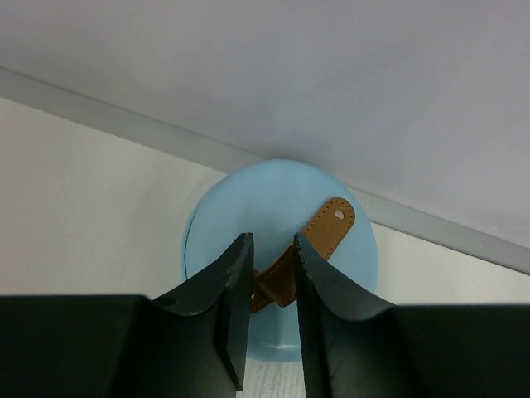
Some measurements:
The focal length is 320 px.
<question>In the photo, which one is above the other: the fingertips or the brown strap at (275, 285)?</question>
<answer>The fingertips.</answer>
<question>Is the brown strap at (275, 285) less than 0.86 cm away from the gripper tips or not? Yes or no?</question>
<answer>No.</answer>
